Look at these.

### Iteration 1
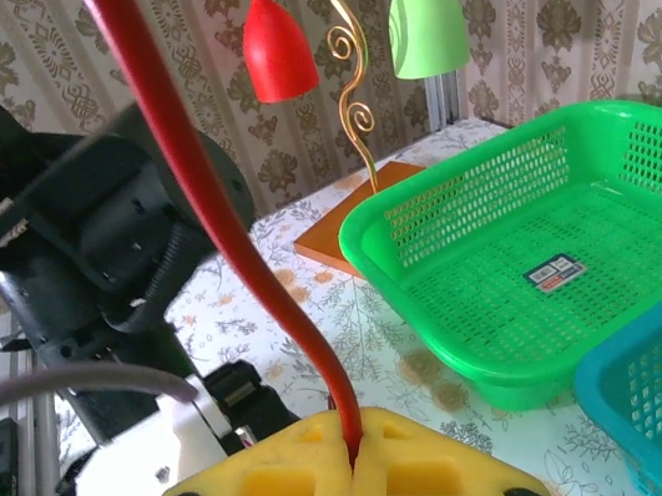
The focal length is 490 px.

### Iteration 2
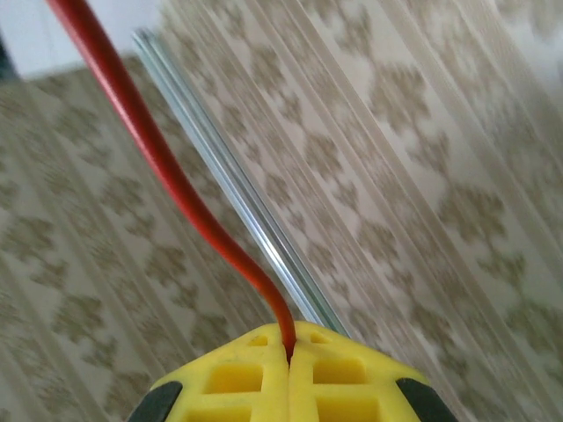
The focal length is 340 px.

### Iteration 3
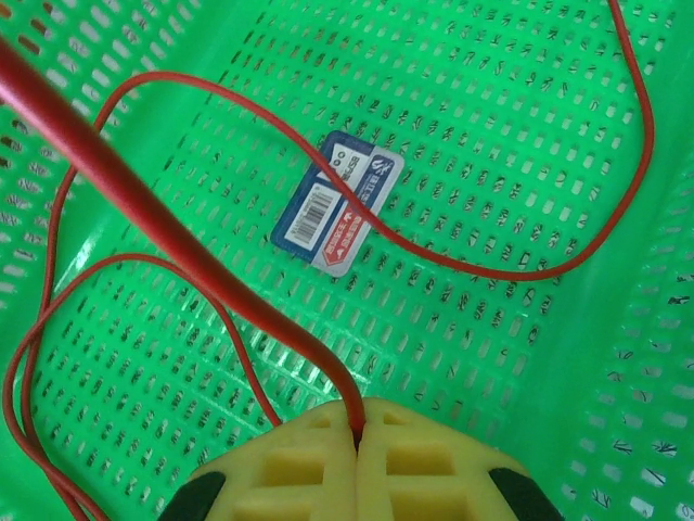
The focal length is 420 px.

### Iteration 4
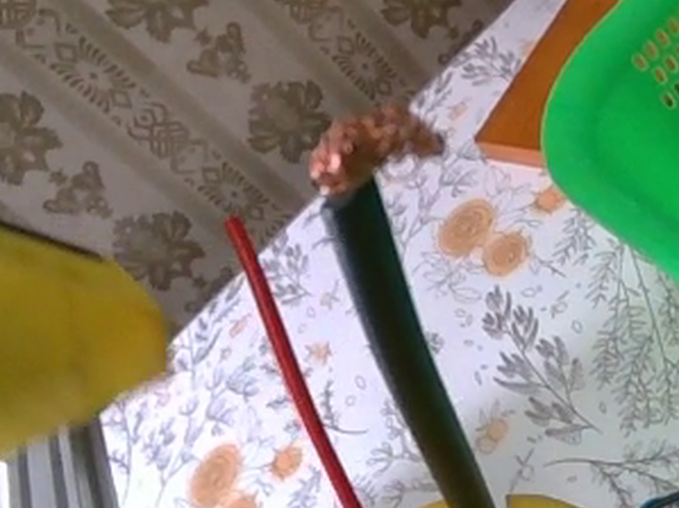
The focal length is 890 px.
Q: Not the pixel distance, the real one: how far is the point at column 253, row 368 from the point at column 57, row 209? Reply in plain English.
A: Around 20.1cm, point to point.
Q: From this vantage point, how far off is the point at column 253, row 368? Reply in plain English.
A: I'd estimate 56.7cm.
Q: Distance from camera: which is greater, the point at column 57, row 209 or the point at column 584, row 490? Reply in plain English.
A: The point at column 57, row 209.
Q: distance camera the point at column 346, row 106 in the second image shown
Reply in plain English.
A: Roughly 38.5cm.
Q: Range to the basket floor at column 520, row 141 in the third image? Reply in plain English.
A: I'd say 16.4cm.
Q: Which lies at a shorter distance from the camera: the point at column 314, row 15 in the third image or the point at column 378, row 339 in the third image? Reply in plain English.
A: The closer one is the point at column 378, row 339 in the third image.
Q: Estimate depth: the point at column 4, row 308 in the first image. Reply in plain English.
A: Close to 66.6cm.
